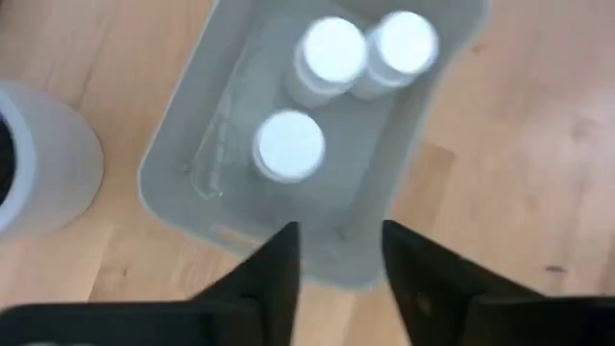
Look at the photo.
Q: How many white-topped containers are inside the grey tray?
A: There are three white-topped containers inside the grey tray.
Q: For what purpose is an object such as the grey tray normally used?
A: It is normally used for holding and organising small items.
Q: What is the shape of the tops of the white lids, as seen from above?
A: Round, like a disc
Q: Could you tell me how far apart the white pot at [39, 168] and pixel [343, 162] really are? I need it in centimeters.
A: 18.5
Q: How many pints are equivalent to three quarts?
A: Three quarts are equivalent to six pints.
